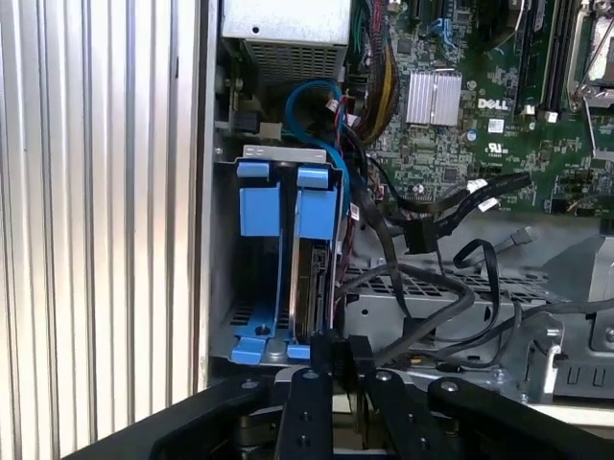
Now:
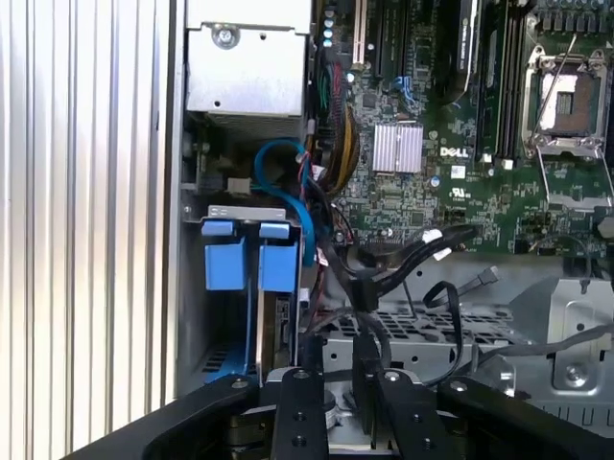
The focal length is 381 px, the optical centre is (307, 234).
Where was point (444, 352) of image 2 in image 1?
[480, 310]
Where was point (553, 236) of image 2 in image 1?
[592, 196]
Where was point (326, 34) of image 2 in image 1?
out of view
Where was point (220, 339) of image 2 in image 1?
[244, 295]
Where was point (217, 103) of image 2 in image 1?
[255, 30]
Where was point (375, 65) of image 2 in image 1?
[413, 6]
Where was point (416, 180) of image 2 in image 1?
[451, 134]
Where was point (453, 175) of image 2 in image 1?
[490, 129]
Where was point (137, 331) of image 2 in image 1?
[158, 287]
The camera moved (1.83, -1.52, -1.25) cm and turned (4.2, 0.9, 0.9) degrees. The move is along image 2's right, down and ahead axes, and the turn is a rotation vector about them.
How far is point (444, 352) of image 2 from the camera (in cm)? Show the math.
Same point in image 1: (480, 310)
Lens distortion: small
Corrected for the turn = (480, 310) rotated by (-4.2, -0.9, -0.9) degrees = (477, 336)
Parallax in x = 477 − 444 = 33 px
Pixels from centre = 477 − 307 = 170 px
Depth = (focal length × move right − pixels from centre × move ahead) / parallax = (381 × 1.83 − 170 × (-1.25)) / 33 = (697.23 − (-212.5)) / 33 = 909.73 / 33 = 27.6 cm
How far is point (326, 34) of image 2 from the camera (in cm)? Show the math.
Same point in image 1: out of view, so can't triangulate
Depth ≈ 32.9 cm
